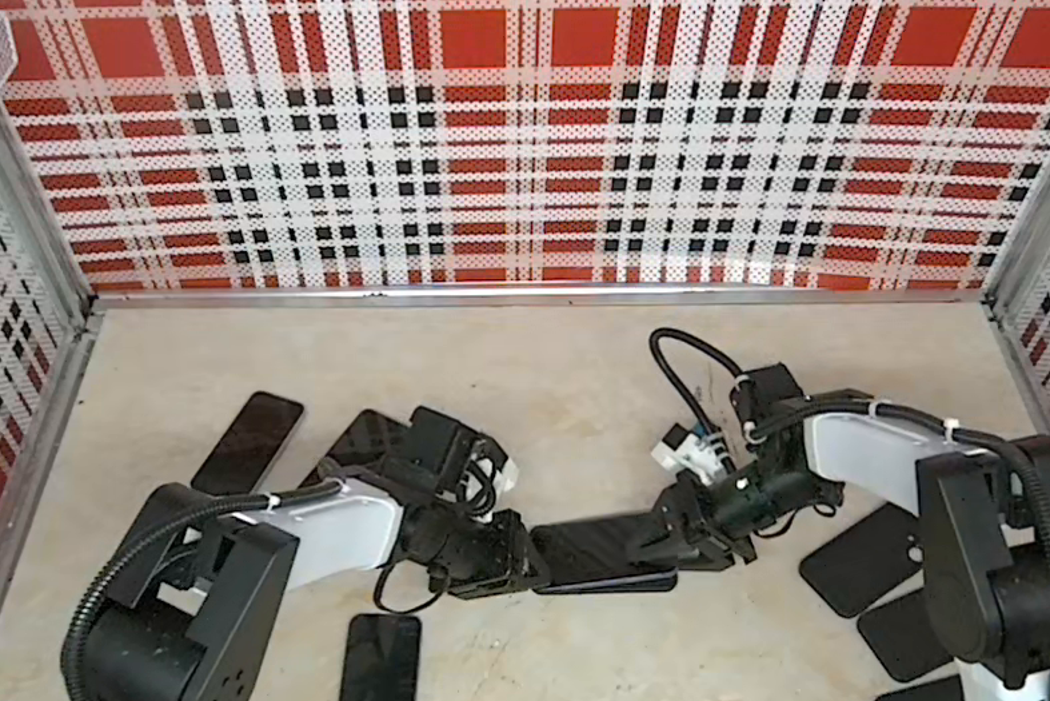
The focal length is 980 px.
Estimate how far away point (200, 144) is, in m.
1.109
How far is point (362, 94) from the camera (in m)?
1.063
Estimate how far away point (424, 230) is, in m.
1.225
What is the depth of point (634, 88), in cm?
106.7
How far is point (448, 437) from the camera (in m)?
0.821
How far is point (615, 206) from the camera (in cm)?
120.2
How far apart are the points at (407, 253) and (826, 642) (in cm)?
68.2
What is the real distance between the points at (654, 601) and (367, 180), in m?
0.584
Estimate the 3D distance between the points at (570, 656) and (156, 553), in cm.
49.4
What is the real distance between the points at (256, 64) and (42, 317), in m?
0.441
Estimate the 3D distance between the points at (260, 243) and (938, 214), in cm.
83.8
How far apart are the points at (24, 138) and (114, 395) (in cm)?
30.3
